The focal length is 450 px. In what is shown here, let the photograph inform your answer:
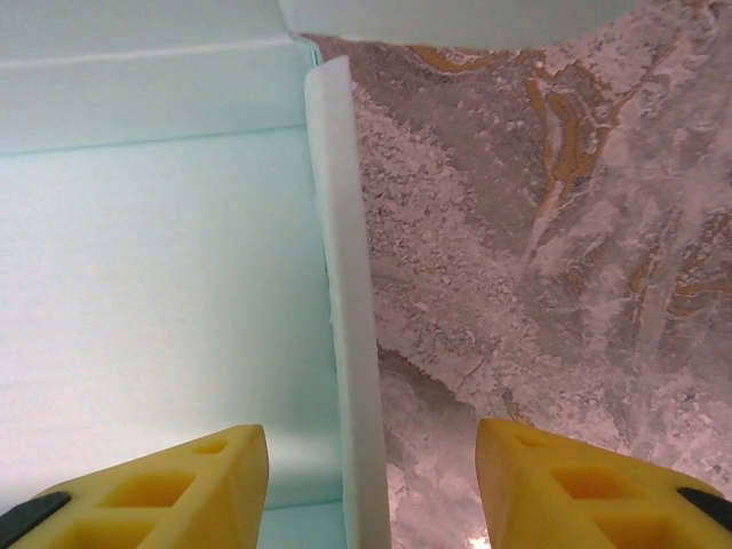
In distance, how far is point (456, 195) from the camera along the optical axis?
0.377ft

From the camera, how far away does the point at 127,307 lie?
11.3 centimetres

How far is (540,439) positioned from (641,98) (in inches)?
3.63

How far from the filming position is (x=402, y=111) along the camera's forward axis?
0.369 ft

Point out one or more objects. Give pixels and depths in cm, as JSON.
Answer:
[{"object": "box floor", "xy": [149, 286], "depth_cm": 11.3}]

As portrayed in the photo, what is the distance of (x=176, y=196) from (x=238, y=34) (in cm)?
4.2

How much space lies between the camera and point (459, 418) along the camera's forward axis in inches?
4.72

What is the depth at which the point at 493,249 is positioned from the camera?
0.382 ft

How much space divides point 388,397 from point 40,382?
0.295 feet

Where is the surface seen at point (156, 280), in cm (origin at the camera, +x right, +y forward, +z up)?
(-5.4, 11.3, -0.1)

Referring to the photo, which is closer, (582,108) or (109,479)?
(109,479)

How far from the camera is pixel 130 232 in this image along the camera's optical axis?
0.367ft

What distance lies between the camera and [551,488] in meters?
0.064

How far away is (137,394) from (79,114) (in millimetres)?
71

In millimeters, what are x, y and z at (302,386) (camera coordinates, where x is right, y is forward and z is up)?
(-17, 117, -29)

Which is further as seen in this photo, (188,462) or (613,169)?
(613,169)

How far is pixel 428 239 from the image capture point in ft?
0.379
